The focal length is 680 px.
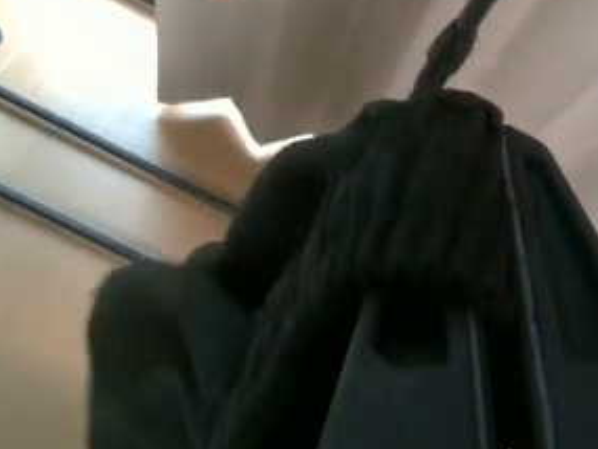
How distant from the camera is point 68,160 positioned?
1348 mm

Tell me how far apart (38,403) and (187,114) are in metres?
0.581

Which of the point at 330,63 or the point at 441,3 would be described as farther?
the point at 330,63

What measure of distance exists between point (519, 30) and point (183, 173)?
73.5 centimetres

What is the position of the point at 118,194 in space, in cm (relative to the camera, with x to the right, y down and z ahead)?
(-32.3, -5.9, 134.5)

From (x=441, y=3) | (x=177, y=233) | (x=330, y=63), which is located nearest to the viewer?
(x=441, y=3)

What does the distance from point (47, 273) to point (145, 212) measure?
7.55 inches

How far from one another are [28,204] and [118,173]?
15.9 cm

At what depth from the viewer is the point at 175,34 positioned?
1.176 metres

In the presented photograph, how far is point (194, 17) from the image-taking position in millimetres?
1134

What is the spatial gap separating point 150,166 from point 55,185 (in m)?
0.163

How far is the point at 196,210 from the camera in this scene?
53.56 inches

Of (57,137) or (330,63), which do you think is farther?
(57,137)

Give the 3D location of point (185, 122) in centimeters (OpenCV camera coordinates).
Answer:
(-21.6, -20.4, 140.9)

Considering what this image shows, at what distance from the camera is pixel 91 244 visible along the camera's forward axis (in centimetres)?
130.6

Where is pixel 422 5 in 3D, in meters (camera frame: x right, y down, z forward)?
(0.171, -0.303, 0.912)

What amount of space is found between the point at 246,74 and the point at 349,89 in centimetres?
19.7

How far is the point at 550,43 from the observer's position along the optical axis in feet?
2.807

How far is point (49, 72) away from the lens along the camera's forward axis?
4.560ft

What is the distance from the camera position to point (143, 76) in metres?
1.421

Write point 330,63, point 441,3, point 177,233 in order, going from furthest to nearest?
1. point 177,233
2. point 330,63
3. point 441,3

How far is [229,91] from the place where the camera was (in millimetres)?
1361
